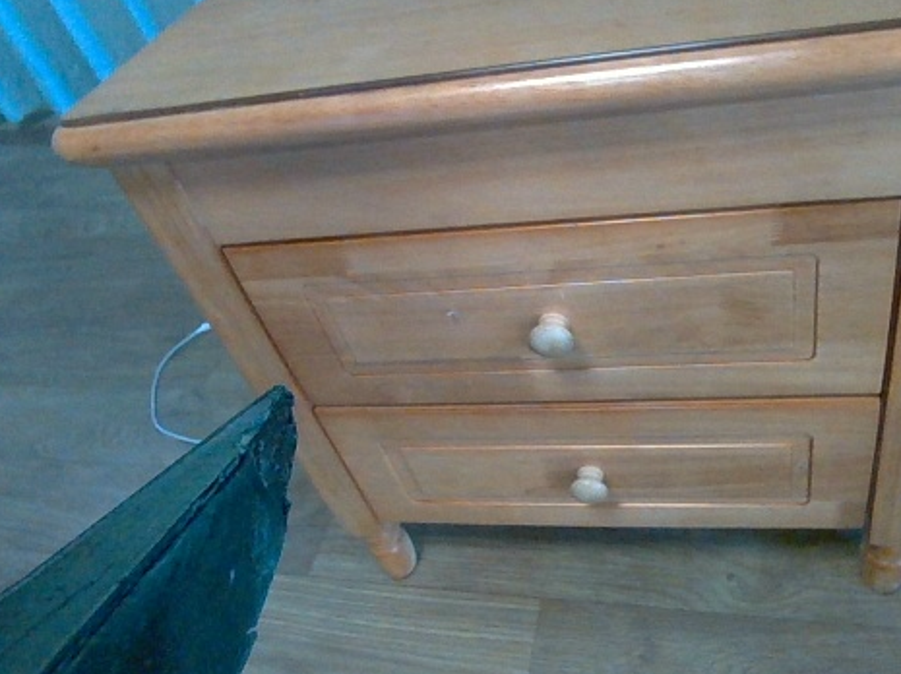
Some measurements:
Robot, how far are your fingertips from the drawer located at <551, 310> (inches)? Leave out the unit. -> 13.7
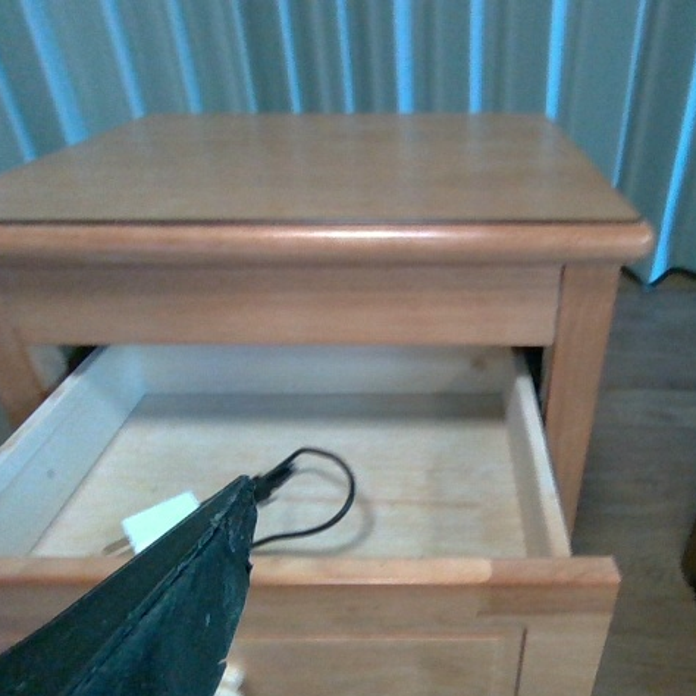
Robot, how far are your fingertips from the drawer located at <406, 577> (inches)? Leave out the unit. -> 6.7
